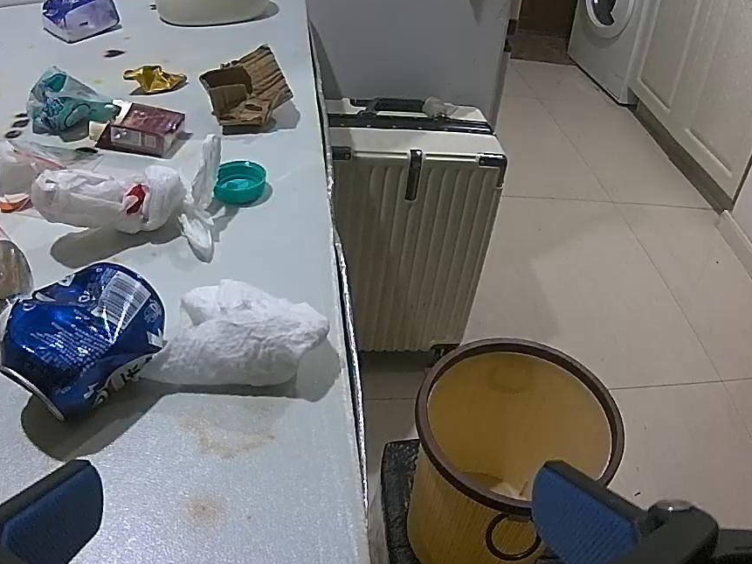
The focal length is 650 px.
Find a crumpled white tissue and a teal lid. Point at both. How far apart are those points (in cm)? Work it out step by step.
Crumpled white tissue: at (254, 333), depth ≈ 40.3 cm
Teal lid: at (243, 182), depth ≈ 58.0 cm
Gap across the image ≈ 13.4 cm
Depth gap = 58.0 - 40.3 = 17.7 cm
Straight-line distance = sqrt(gap across the image^2 + depth gap^2) = sqrt(13.4^2 + 17.7^2) = 22.2 cm
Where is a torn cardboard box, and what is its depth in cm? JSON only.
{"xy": [247, 86], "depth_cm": 67.1}
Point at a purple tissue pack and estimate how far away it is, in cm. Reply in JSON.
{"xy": [79, 14], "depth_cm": 85.8}
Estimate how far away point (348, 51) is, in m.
1.162
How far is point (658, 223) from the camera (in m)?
1.918
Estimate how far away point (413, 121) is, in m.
1.150
